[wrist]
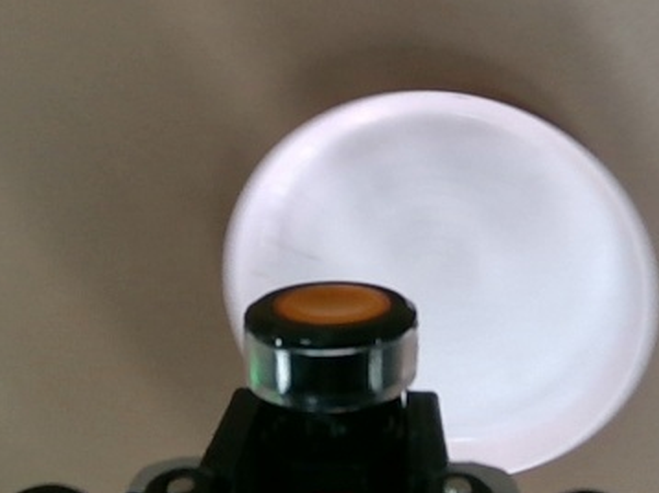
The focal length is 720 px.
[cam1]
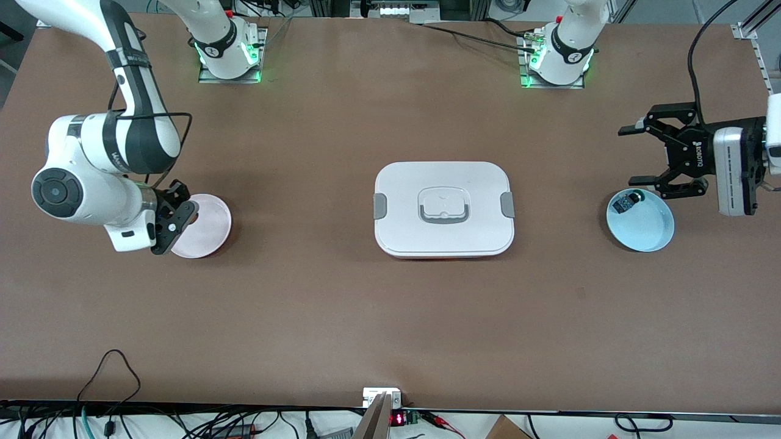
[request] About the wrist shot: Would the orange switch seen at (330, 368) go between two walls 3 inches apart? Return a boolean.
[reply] True
